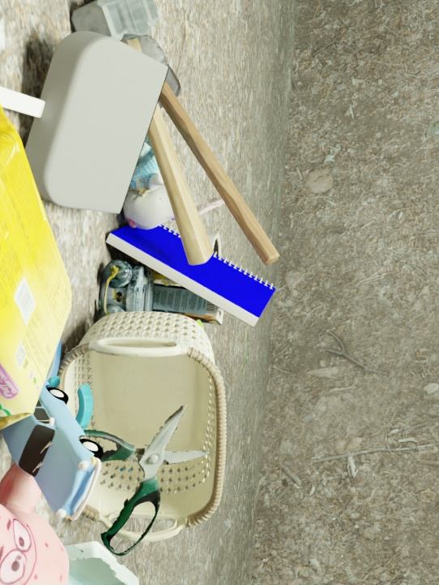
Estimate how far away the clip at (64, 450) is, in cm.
70.3
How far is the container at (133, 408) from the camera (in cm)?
84.2
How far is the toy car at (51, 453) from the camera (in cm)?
62.5
